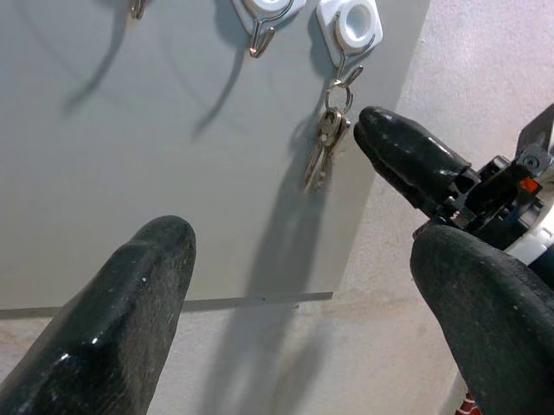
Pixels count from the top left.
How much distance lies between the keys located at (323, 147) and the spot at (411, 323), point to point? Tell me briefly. roughly 0.234 m
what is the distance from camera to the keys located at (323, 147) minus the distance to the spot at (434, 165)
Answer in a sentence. It's 0.039 m deeper.
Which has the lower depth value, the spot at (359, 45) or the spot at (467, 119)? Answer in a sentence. The nearer one is the spot at (359, 45).
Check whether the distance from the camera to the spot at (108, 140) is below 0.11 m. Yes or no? No
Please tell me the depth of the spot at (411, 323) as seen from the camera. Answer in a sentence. It's roughly 0.366 m from the lens.
